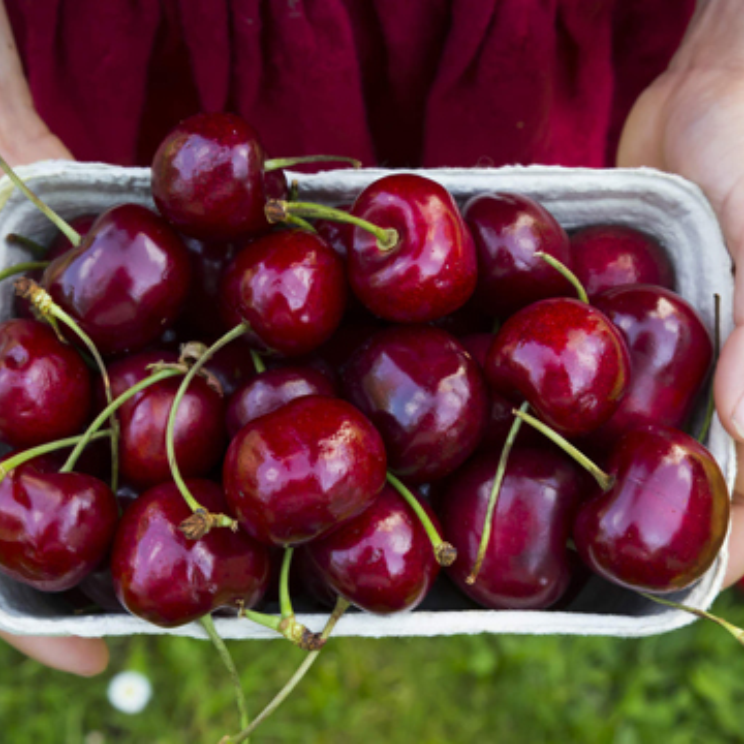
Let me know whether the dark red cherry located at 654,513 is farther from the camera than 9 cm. Yes
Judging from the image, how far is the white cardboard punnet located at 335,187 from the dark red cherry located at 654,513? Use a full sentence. A string stretched from the white cardboard punnet located at 335,187 to the dark red cherry located at 654,513 would measure 8.3 cm.
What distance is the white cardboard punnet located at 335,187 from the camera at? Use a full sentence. The white cardboard punnet located at 335,187 appears at a camera distance of 23.1 cm.
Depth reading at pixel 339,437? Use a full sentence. Pixel 339,437 lies at roughly 20.2 cm from the camera.
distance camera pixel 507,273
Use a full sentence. The distance between the lens and pixel 507,273 is 22.3 cm.
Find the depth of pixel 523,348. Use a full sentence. The camera is separated from pixel 523,348 by 21.0 cm.
